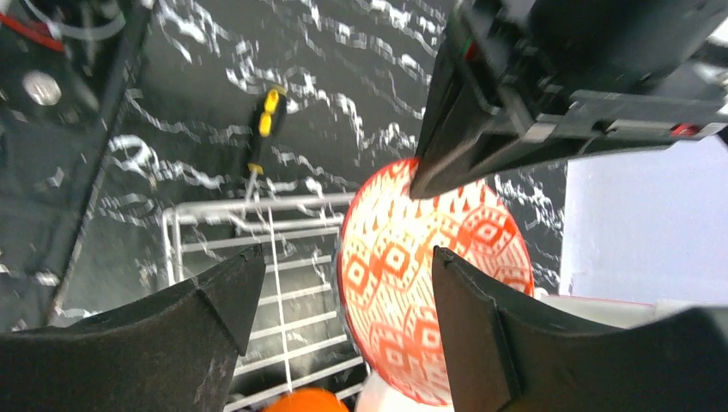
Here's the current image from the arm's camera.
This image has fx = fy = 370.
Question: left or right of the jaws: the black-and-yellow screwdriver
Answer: left

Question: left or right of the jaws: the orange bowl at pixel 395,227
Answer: right

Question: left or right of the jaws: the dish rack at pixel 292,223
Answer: left

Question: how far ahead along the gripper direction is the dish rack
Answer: 15.5cm

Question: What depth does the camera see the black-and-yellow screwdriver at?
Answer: 35.3cm

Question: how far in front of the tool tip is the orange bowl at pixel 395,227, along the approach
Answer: 4.2cm

